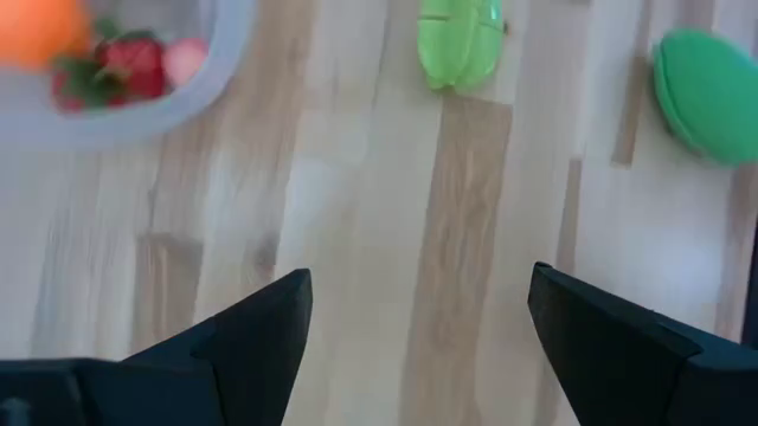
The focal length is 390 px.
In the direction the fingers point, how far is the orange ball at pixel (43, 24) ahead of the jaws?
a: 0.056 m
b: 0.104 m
b
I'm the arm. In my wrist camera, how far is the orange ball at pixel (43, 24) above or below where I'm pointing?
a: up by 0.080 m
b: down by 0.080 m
a
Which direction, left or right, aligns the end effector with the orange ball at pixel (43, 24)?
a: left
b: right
a
